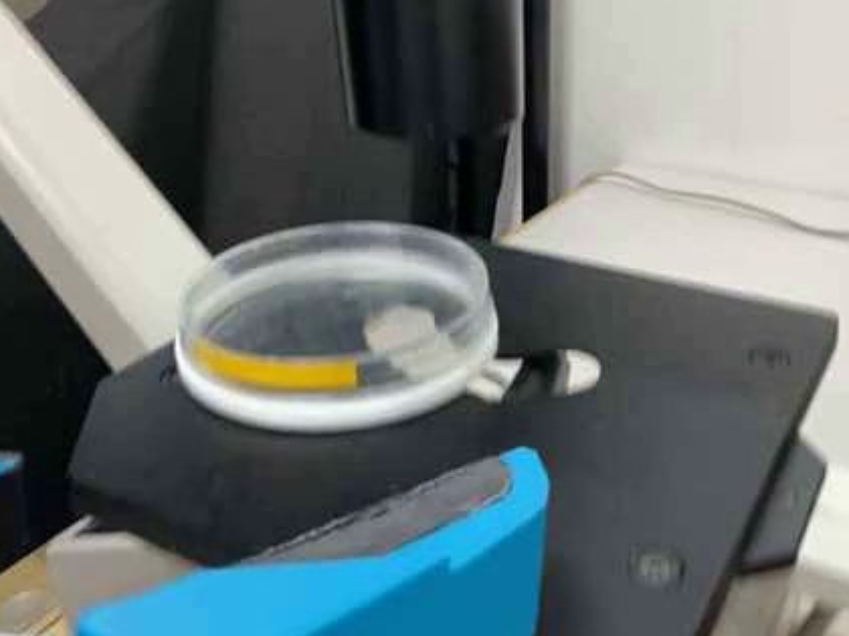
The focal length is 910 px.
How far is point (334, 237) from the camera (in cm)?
30.5
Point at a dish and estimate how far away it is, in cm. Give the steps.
Position in the image: (334, 326)
Edges: (175, 347), (494, 308)
Size in pixels = √((494 − 175)² + (347 − 308)²) = 321 px
Real size ≈ 9.1 cm
Distance = focal length × real size ÷ size in pixels = 910 × 9.1 ÷ 321 = 25.8 cm
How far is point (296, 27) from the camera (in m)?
0.837
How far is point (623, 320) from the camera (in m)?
0.301
